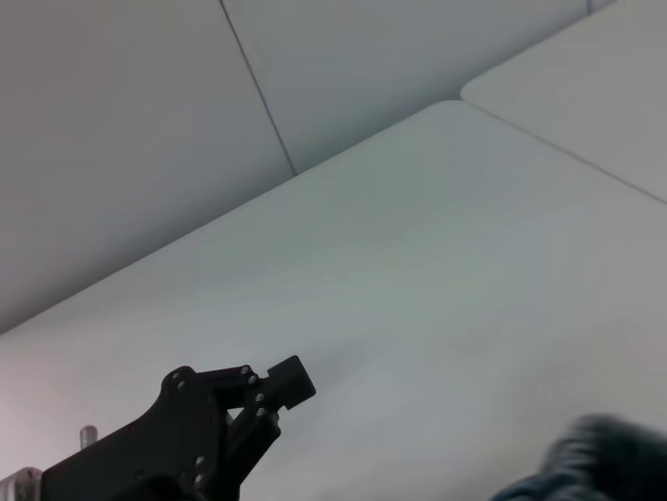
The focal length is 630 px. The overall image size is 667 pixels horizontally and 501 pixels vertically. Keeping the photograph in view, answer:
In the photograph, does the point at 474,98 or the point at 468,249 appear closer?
the point at 468,249

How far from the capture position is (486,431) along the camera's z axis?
1.247ft

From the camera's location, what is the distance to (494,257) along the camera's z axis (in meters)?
0.487

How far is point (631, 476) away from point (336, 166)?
42.4 cm

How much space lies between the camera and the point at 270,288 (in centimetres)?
55.2

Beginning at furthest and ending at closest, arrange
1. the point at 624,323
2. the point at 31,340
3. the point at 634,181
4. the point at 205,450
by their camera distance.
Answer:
the point at 31,340, the point at 634,181, the point at 624,323, the point at 205,450

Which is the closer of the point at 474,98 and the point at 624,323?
the point at 624,323

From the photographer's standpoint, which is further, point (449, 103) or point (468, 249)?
point (449, 103)

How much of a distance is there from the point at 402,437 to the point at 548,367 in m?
0.101

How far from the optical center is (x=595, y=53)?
0.653 meters

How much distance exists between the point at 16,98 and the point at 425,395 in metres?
0.427

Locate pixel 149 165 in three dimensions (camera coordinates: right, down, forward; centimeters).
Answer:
(-19.5, -8.8, 64.8)

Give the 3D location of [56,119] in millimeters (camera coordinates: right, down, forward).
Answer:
(-256, -120, 577)

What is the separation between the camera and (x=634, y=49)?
0.631 meters

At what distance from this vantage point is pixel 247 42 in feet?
2.052

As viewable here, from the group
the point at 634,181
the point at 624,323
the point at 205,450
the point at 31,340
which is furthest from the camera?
the point at 31,340

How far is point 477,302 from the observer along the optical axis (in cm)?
45.9

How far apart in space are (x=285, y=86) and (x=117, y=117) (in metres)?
0.172

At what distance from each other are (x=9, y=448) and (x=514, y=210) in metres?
0.451

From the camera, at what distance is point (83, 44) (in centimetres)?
55.5

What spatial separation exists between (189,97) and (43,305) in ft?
0.856

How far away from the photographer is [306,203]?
0.633 metres

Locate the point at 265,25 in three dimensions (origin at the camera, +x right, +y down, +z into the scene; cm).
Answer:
(-7.4, -22.2, 62.5)
